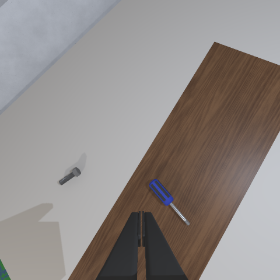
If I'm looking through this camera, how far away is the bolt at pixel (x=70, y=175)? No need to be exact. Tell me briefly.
Approximately 433 mm.
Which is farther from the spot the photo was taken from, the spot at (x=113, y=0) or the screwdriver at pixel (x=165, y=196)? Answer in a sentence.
The spot at (x=113, y=0) lies farther out.
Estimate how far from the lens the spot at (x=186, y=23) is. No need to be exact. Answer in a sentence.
Its depth is about 477 mm.
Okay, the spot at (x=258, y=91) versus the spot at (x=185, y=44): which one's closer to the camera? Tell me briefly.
Going with the spot at (x=258, y=91).
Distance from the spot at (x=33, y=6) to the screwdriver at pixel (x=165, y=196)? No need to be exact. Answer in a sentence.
The distance is about 512 mm.
